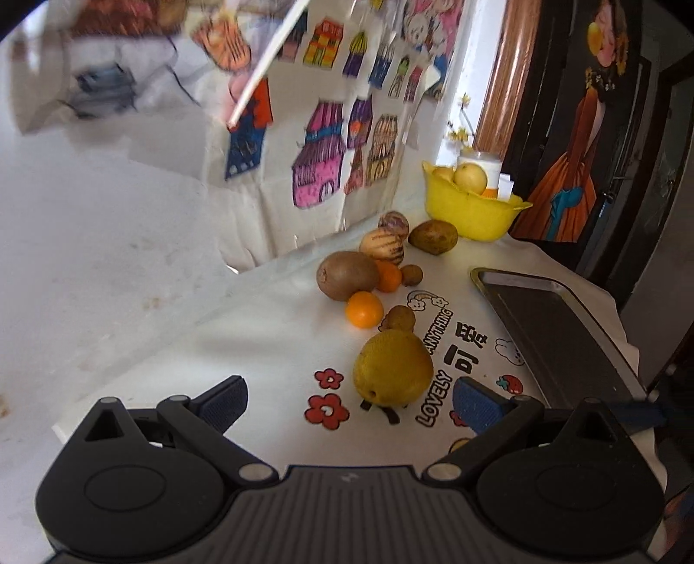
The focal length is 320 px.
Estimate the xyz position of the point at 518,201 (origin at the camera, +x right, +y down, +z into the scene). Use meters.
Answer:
(0.333, -0.198, 0.554)

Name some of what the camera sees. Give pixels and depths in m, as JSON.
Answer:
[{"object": "glossy orange", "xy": [365, 309], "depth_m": 0.288}, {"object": "large fuzzy brown kiwi", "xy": [347, 276], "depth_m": 0.296}, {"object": "small brown fruit", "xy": [400, 318], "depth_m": 0.297}, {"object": "yellow plastic bowl", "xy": [469, 213], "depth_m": 0.504}, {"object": "large yellow-green fruit", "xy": [393, 368], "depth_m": 0.206}, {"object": "dark rectangular metal tray", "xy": [560, 330], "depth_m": 0.373}]

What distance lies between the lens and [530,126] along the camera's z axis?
2.285ft

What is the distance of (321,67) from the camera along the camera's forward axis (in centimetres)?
22.5

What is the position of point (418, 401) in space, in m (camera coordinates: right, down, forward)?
(0.054, 0.079, 0.242)

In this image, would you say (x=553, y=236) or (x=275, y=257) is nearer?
(x=275, y=257)

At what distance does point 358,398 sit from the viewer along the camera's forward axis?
23.4cm

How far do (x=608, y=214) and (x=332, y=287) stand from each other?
213.1cm

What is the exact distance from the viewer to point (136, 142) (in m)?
0.142

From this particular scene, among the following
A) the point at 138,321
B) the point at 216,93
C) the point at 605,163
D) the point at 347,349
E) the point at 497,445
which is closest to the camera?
the point at 497,445

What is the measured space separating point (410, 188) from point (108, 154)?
52.9 cm

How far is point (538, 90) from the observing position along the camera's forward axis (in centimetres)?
62.8

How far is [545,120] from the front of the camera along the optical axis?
0.701 m

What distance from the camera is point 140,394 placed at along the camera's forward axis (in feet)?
0.604

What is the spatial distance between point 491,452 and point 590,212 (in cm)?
154.6

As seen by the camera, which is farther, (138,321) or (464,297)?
(464,297)

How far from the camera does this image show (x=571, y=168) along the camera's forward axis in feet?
2.870

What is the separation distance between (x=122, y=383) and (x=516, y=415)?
0.238m
